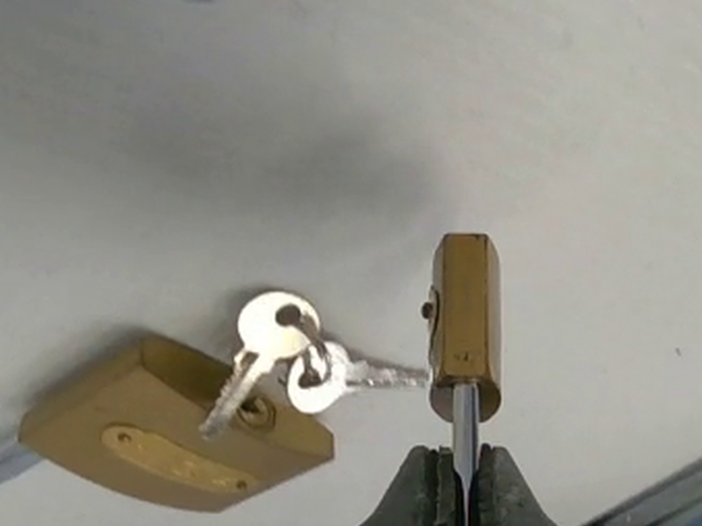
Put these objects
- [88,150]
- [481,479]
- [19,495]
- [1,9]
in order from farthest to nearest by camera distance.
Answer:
1. [19,495]
2. [88,150]
3. [1,9]
4. [481,479]

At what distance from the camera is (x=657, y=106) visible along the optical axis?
0.154 meters

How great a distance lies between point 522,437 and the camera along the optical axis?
262 mm

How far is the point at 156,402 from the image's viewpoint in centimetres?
20.2

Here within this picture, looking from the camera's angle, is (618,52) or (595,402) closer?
(618,52)

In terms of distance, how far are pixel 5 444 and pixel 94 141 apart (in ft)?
0.404

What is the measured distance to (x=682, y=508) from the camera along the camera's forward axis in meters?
0.329

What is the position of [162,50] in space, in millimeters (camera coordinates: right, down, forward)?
(-30, -34, 142)

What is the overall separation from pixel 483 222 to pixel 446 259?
0.133ft

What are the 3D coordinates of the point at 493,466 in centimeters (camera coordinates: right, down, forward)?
(2.1, 3.1, 11.8)

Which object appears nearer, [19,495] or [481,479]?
[481,479]

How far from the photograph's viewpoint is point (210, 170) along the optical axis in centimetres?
16.3

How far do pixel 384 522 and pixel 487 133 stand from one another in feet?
0.283

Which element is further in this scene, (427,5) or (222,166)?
(222,166)

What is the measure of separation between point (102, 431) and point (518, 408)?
119 millimetres

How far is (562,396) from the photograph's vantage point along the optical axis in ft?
0.789

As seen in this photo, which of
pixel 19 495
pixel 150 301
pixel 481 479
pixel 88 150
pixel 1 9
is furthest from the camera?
pixel 19 495

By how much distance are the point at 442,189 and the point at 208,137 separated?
0.047 meters

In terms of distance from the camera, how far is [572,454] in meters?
0.275

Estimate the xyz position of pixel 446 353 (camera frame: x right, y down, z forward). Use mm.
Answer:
(16, 15, 131)

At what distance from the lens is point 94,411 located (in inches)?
8.11

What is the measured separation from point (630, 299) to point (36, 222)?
0.138 meters

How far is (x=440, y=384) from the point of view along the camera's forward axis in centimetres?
13.2
